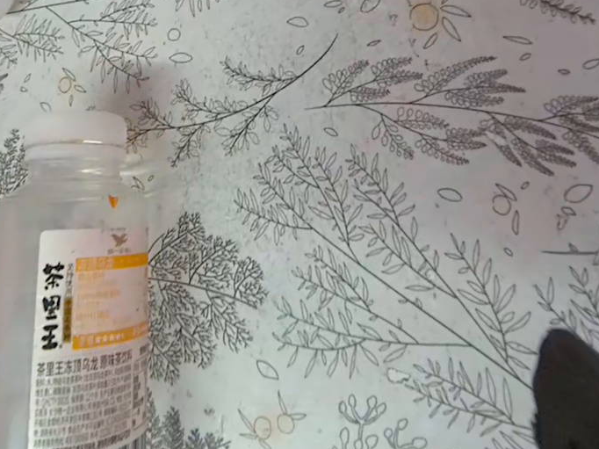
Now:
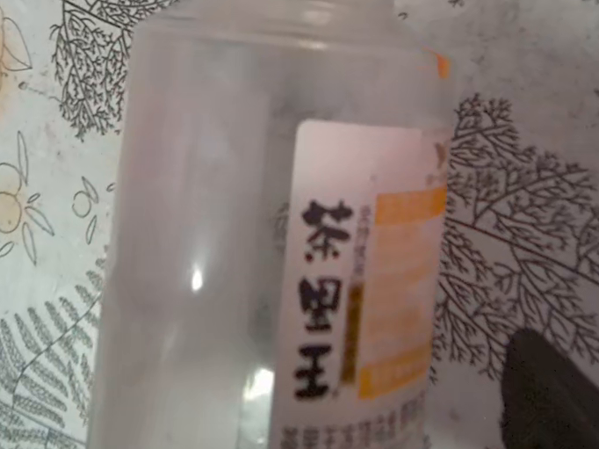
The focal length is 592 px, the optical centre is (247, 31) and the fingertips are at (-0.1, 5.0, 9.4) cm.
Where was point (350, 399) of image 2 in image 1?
[68, 349]
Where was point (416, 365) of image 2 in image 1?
[110, 338]
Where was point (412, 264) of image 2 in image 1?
[102, 289]
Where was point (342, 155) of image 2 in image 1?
[59, 242]
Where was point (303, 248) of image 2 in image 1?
[43, 284]
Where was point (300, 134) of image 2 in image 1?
[41, 237]
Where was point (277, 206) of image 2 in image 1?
[34, 268]
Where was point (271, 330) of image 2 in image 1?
[32, 321]
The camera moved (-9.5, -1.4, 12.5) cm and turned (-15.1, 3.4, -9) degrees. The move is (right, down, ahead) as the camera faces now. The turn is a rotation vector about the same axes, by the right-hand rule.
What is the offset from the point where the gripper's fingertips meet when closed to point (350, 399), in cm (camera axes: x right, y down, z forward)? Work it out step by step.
Same point in image 1: (68, 349)
Lens distortion: small
Corrected for the turn = (68, 349) rotated by (15.1, -3.4, 9) degrees = (14, 143)
Disparity in x = 14 - 350 = -336 px
Pixels from centre = 14 - 247 = -233 px
Depth = (focal length · move right - pixels from centre · move ahead) / disparity = (592 · (-9.5) - (-233) · 12.5) / (-336) = (-5624 - (-2912.5)) / (-336) = -2711.5 / (-336) = 8.1 cm
Right of the camera ≈ 1.4 cm
Down from the camera ≈ 4.7 cm
Offset = (right, down, depth) - fingertips = (1.4, 4.7, 8.1) - (-0.1, 5.0, 9.4) = (1.5, -0.3, -1.3) cm
If I closed now, would that point be between the fingertips? yes
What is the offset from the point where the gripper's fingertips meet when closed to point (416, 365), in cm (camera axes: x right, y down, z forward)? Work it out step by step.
Same point in image 1: (110, 338)
Lens distortion: small
Corrected for the turn = (110, 338) rotated by (15.1, -3.4, 9) degrees = (55, 139)
Disparity in x = 55 - 416 = -361 px
Pixels from centre = 55 - 247 = -192 px
Depth = (focal length · move right - pixels from centre · move ahead) / disparity = (592 · (-9.5) - (-192) · 12.5) / (-361) = (-5624 - (-2400)) / (-361) = -3224 / (-361) = 8.9 cm
Right of the camera ≈ 2.6 cm
Down from the camera ≈ 4.7 cm
Offset = (right, down, depth) - fingertips = (2.6, 4.7, 8.9) - (-0.1, 5.0, 9.4) = (2.7, -0.3, -0.5) cm
If I closed now, would that point be between the fingertips? maybe
